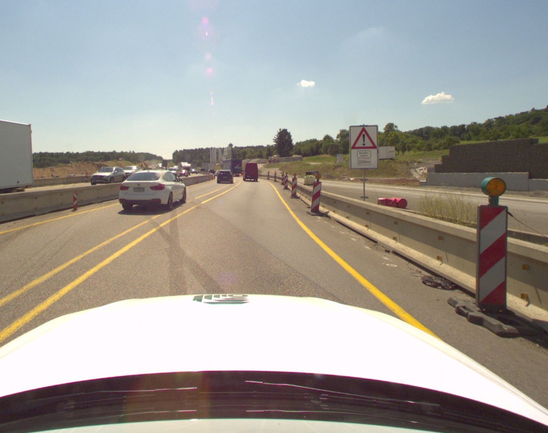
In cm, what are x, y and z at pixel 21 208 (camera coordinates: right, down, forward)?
(-774, -16, 922)

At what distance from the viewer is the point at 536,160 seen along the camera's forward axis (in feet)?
108

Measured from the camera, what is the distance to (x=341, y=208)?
1074 cm

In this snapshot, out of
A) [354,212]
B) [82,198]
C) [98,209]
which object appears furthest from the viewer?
[82,198]

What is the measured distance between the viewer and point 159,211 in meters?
11.2

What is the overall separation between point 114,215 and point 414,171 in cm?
7627

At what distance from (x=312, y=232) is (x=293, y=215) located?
341 cm

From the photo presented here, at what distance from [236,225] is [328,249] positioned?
3.10 meters

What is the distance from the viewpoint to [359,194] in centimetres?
3075

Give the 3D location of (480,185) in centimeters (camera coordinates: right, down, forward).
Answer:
(2022, -332, 3777)

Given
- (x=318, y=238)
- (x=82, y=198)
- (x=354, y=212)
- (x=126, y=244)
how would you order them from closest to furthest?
(x=126, y=244) → (x=318, y=238) → (x=354, y=212) → (x=82, y=198)

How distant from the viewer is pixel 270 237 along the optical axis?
7678 millimetres

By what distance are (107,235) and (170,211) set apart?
437 centimetres

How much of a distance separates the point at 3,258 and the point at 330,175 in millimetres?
72995

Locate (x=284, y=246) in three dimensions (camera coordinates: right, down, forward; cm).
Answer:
(14, 57, 683)

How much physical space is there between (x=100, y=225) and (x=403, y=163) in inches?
3170

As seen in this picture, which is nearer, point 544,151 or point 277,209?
point 277,209

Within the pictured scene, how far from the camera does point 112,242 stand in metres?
6.62

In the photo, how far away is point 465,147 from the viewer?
39011mm

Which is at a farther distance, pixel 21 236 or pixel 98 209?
pixel 98 209

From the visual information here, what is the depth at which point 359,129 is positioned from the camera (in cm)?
1536

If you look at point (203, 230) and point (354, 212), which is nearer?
point (203, 230)

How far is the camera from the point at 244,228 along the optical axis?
864cm
